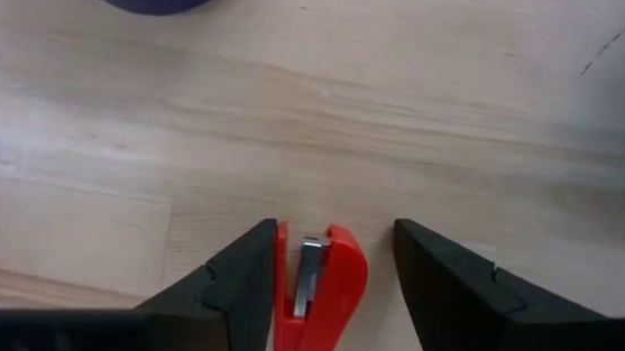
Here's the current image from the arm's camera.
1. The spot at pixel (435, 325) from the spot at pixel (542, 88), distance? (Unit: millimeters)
I get 72mm.
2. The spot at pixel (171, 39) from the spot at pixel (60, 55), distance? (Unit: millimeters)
I get 34mm.
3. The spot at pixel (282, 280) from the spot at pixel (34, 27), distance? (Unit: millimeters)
I get 102mm.
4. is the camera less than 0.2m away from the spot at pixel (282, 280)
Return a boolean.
True
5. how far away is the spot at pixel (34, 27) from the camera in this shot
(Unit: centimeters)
Around 10.2cm.
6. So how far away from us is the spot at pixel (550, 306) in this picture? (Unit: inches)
It's 2.3in away.
